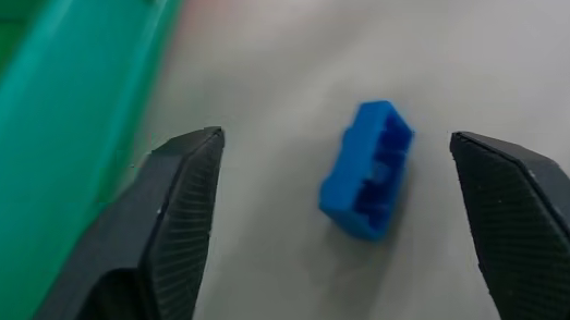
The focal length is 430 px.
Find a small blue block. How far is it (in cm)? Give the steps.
Pixel: (367, 171)
Edges: (347, 231), (386, 101)
Apparent size = √((386 - 347)² + (231 - 101)²) = 136 px
Actual size ≈ 3.6 cm
Distance from the camera = focal length × actual size / apparent size = 430 × 3.6 / 136 = 11.4 cm
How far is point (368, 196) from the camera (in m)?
0.110
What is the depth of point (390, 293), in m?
0.100
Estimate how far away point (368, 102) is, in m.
0.121
